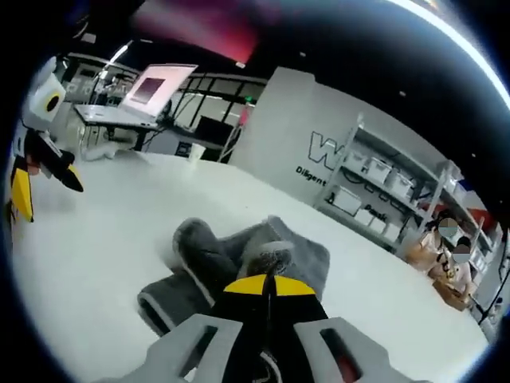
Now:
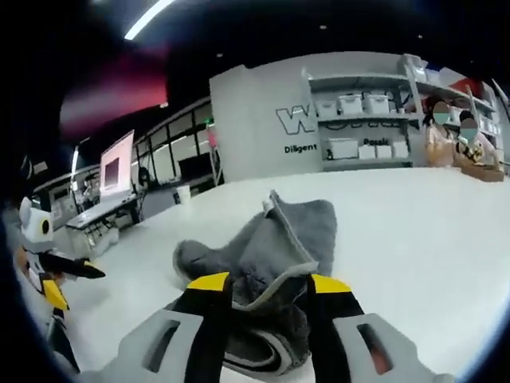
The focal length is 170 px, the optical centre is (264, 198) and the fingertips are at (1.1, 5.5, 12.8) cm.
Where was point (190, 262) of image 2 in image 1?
[199, 250]
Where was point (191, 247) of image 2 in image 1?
[204, 233]
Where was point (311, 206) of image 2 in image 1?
[314, 247]
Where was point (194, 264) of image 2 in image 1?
[204, 255]
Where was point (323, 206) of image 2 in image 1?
[323, 254]
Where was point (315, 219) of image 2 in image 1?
[314, 262]
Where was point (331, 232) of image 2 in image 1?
[322, 281]
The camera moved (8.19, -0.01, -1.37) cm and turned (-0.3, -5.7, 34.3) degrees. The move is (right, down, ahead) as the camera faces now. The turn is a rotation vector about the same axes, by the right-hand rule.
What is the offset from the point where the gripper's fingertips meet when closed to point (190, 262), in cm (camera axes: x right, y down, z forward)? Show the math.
Same point in image 1: (199, 250)
Lens distortion: too large to triangulate
Depth by eye ≈ 19.1 cm
Right of the camera ≈ -9.5 cm
Down from the camera ≈ 8.2 cm
Offset = (right, down, depth) - fingertips = (-9.5, 8.2, 19.1) - (1.1, 5.5, 12.8) = (-10.6, 2.7, 6.3) cm
If I closed now, would that point be between the fingertips? no
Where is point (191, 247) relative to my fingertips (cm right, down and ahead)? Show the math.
Same point in image 1: (204, 233)
Lens distortion: too large to triangulate
Depth by eye ≈ 20.6 cm
Right of the camera ≈ -9.8 cm
Down from the camera ≈ 6.5 cm
Offset = (right, down, depth) - fingertips = (-9.8, 6.5, 20.6) - (1.1, 5.5, 12.8) = (-10.9, 1.0, 7.8) cm
If I closed now, would that point be between the fingertips? no
